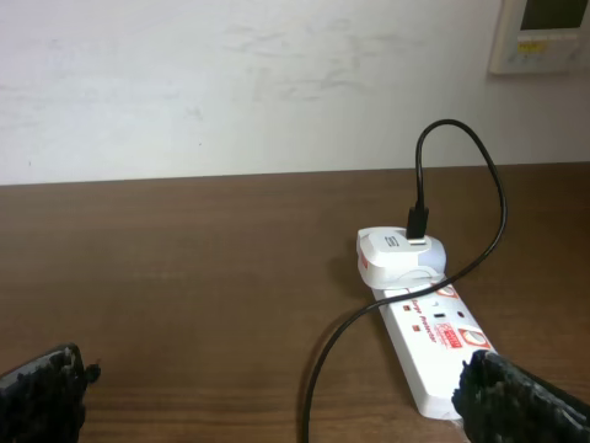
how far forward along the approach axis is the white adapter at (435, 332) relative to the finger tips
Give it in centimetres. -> Roughly 16.3 cm.
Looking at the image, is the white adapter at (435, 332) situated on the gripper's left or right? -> Right.
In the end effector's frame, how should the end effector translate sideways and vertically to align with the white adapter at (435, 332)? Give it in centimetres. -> Right by 11.6 cm, then down by 12.7 cm.
